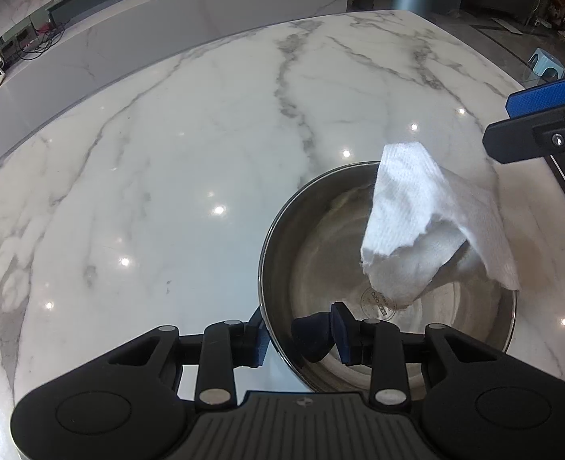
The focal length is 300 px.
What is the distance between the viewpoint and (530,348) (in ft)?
0.54

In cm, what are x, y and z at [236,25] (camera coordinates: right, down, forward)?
(-23.5, -96.7, 116.4)

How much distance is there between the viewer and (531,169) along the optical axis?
0.25 m

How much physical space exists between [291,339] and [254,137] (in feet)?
0.66

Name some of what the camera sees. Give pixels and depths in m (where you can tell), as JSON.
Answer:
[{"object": "marble counter", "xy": [157, 172], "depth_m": 0.254}, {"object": "white paper towel", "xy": [418, 220]}]

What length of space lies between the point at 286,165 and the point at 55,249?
230mm

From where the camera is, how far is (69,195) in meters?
0.25

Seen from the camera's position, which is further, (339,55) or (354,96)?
(339,55)

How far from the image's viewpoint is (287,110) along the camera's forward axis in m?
0.29

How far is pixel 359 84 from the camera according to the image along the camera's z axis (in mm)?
311

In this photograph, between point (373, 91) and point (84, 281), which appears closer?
point (84, 281)

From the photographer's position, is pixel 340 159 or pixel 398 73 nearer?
pixel 340 159

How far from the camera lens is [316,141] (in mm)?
264

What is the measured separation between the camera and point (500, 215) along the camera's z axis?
0.22 meters

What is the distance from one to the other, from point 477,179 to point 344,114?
14.8cm

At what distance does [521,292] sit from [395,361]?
204 mm

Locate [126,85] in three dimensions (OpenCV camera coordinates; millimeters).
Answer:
(-217, -198, 336)

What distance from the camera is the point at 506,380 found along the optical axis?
52 mm
